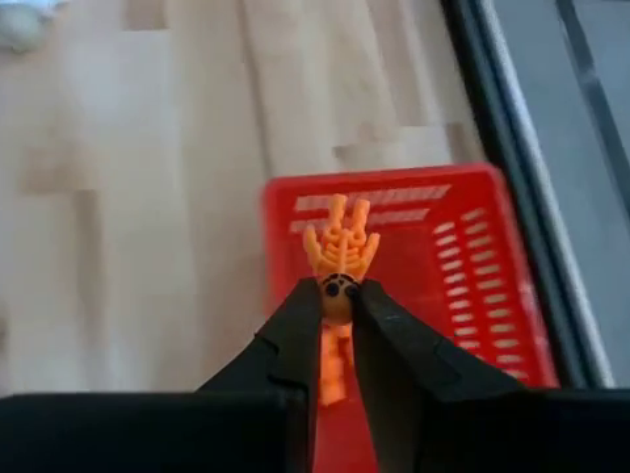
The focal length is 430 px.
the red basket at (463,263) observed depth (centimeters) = 22.5
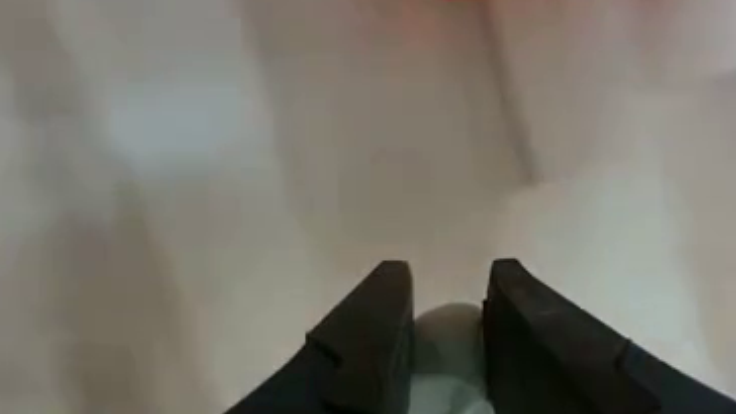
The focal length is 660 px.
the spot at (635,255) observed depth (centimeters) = 16.4
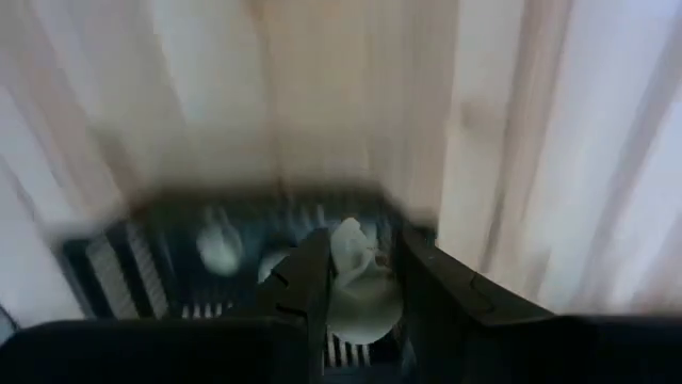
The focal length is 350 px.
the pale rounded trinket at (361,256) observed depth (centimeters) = 10.8
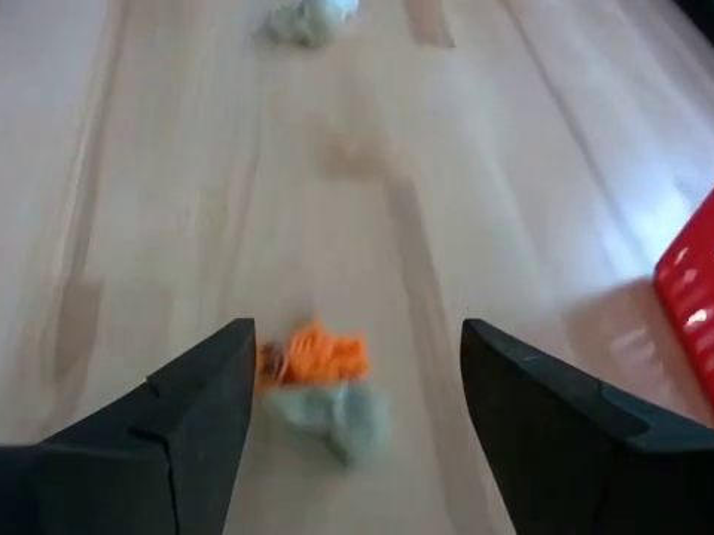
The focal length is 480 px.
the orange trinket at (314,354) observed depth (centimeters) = 13.4
